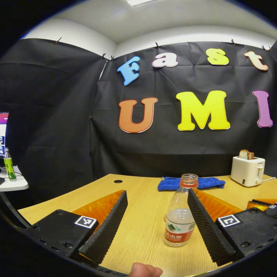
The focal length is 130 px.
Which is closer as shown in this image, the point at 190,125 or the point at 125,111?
the point at 190,125

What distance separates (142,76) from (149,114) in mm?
384

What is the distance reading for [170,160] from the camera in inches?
26.35

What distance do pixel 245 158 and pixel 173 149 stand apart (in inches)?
15.87

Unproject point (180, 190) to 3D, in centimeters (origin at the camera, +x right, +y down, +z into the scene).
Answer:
(6.0, 8.9, 15.9)

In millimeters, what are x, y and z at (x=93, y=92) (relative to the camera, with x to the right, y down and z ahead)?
(-406, -448, 949)

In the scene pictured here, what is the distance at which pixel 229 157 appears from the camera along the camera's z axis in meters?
0.558

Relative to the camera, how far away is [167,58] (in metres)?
0.775

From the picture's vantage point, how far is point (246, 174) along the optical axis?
36.1cm

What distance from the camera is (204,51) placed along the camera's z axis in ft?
2.135

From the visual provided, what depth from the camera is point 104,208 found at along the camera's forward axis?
0.099 metres

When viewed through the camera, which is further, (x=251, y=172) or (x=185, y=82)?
(x=185, y=82)

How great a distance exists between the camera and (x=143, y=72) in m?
0.852

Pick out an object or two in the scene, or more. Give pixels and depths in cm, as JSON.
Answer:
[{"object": "counter", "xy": [141, 231], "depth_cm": 22.8}, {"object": "bottle", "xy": [178, 215], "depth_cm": 14.1}]

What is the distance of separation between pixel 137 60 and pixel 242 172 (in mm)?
1214

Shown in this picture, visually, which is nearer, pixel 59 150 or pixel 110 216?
pixel 110 216

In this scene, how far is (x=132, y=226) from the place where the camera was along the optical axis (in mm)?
251

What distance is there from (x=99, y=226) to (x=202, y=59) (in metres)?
1.083
